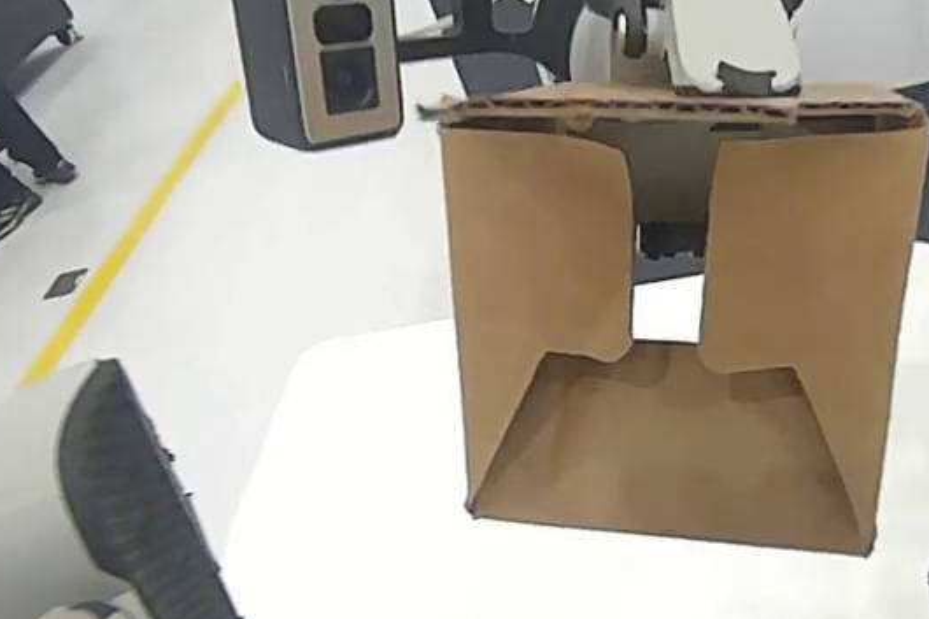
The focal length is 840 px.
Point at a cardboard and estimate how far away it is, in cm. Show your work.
Location: (752, 430)
Edge pixels: (454, 313), (899, 322)
Size in pixels = sqrt((899 - 454)^2 + (322 - 313)^2) = 445 px
Real size ≈ 7.6 cm
Depth = focal length * real size / size in pixels = 840 * 7.6 / 445 = 14.3 cm
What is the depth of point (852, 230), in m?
0.133
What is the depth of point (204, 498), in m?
1.671
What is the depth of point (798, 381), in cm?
15.7
